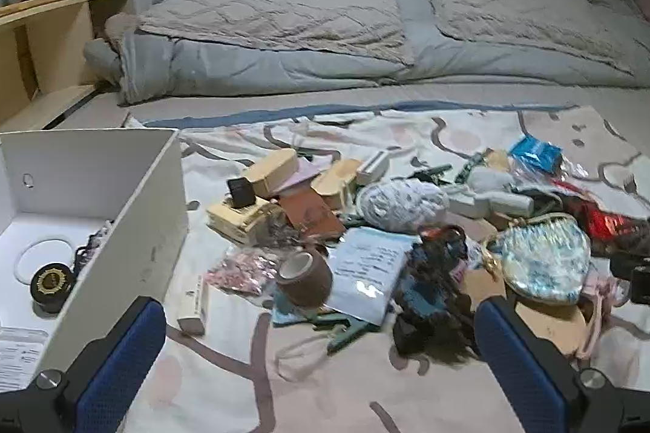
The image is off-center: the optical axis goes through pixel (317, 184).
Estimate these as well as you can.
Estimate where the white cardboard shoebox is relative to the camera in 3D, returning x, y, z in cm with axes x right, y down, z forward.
-38.0, -0.5, 36.2

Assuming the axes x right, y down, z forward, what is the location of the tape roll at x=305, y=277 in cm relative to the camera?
-0.9, 6.1, 27.0

